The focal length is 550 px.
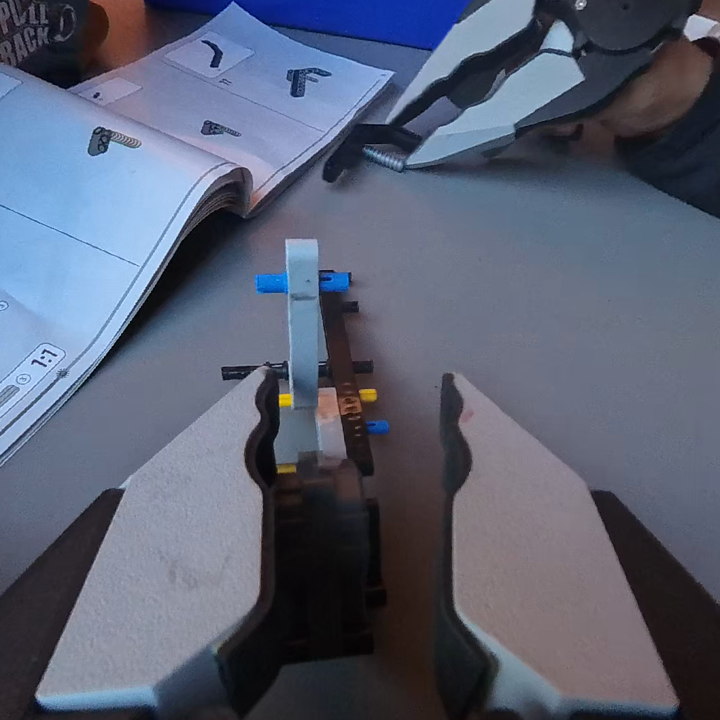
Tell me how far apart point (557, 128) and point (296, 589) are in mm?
398

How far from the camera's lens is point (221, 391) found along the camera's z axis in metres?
0.21

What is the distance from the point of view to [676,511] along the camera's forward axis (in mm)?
215

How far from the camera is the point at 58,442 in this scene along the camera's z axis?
18.1 cm

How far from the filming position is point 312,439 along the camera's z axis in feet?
0.63

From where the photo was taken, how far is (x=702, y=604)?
0.07m

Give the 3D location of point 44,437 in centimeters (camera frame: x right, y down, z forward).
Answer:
(-10.6, 2.8, 18.1)

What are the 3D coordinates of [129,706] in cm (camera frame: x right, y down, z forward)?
(-2.6, 4.0, 5.7)

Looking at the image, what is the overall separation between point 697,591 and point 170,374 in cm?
18.3

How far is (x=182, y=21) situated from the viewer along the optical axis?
40.9 centimetres

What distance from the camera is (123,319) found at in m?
0.21

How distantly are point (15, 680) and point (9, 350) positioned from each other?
16.7 cm

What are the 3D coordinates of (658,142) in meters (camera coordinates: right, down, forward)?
(0.200, -0.140, 0.391)

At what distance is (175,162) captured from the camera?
0.24 metres

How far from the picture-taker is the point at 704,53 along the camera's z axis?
1.224 ft
